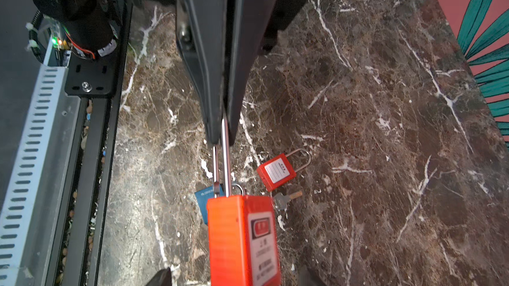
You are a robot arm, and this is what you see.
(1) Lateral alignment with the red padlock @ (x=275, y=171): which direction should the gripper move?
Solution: Right.
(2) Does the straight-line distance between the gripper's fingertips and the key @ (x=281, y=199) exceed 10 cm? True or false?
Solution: True.
